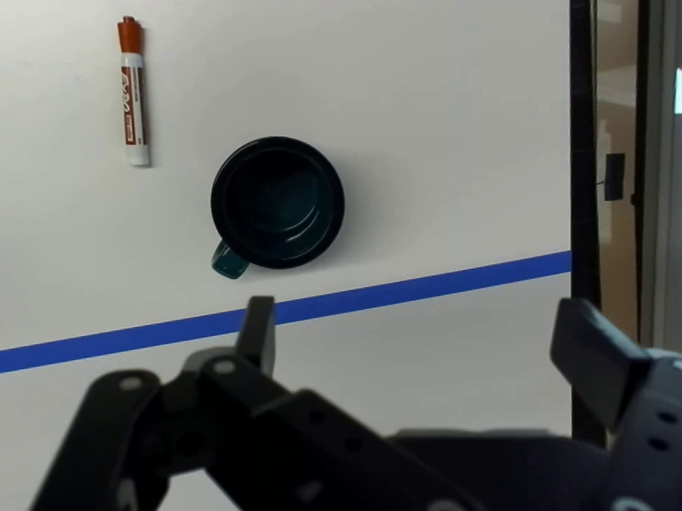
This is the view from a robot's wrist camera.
Check whether the distance from the camera to the white table at <460, 143> is below 200 mm. No.
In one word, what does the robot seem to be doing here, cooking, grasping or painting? Grasping
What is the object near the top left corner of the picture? It is a dry-erase marker with a reddish-brown cap.
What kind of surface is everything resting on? A white tabletop with a blue stripe
